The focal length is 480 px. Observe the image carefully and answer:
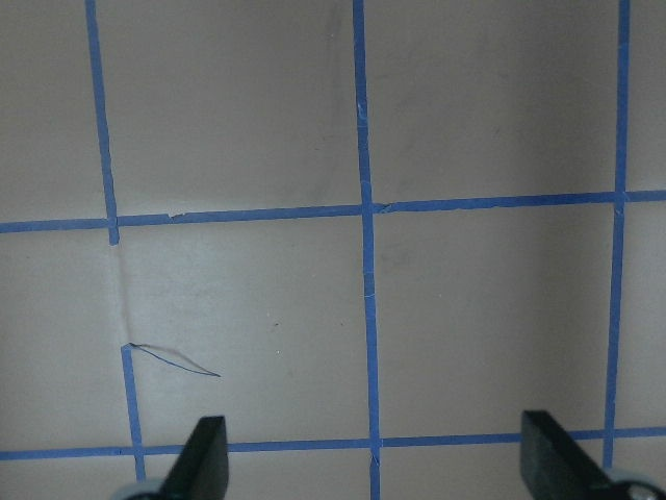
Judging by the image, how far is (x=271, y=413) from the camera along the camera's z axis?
494 millimetres

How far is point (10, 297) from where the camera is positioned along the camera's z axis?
47.8cm

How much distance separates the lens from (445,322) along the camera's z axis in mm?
478

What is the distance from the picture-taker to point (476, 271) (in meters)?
0.47

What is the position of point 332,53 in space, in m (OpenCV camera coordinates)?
(-0.006, -0.177, 0.441)

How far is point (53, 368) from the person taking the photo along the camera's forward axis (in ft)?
1.60

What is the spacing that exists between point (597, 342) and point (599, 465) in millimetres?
135

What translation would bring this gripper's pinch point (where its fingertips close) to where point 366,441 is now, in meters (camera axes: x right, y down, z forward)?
(0.018, 0.141, 0.338)

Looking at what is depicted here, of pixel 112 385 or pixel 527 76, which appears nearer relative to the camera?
pixel 527 76

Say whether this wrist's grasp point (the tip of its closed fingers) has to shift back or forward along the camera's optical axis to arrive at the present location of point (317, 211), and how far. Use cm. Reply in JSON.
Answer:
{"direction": "forward", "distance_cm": 30.3}

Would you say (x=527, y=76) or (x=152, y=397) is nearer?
(x=527, y=76)

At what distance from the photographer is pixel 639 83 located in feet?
1.45

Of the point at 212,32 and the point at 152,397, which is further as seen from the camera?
the point at 152,397

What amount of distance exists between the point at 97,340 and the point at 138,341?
0.04m

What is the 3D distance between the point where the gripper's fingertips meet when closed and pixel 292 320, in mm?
325

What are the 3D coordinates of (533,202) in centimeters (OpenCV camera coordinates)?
(18.5, -4.2, 45.9)

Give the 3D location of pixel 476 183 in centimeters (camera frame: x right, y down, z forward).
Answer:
(13.0, -6.0, 45.7)

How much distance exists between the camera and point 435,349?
482 millimetres

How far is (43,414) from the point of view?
1.630ft

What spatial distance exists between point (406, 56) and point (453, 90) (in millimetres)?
53

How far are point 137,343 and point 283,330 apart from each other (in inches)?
5.82

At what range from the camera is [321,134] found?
0.45m

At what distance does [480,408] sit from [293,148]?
32.1 centimetres

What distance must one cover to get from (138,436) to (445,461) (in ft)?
1.05

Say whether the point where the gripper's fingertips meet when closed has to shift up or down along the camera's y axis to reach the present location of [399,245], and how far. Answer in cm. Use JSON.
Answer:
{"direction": "up", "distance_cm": 6.1}
